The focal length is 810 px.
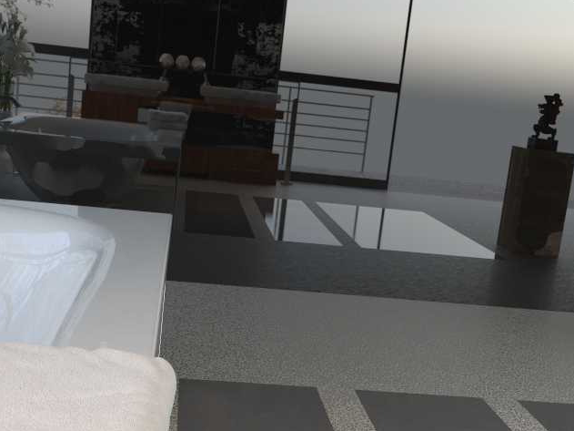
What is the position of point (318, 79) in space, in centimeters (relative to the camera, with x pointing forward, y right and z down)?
(359, 14, -60)

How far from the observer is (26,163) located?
11.5 feet

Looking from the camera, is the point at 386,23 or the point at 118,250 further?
the point at 386,23

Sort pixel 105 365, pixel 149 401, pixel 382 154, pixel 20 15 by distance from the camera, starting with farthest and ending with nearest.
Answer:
pixel 382 154 > pixel 20 15 > pixel 105 365 > pixel 149 401

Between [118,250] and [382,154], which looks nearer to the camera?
[118,250]

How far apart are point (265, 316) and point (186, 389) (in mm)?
894

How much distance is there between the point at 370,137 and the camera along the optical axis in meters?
3.66

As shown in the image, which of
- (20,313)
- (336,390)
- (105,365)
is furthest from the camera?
(336,390)

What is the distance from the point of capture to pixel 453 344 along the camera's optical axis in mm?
3162

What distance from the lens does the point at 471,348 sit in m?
3.14

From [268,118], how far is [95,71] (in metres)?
0.77

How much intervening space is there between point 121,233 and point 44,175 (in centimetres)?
162

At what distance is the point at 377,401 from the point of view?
2476 millimetres

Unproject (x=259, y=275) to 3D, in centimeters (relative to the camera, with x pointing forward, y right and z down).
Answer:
(370, -13, 28)

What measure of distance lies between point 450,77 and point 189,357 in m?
1.81

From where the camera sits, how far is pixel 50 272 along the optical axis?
208 centimetres

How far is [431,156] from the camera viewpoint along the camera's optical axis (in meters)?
3.71

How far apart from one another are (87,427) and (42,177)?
10.00 ft

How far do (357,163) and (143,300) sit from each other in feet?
7.58

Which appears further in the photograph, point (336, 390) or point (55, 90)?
point (55, 90)

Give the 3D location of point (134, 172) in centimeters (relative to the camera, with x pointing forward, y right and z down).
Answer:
(356, -68, -19)

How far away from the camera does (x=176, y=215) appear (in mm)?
3614

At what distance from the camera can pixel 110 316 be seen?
1348 millimetres
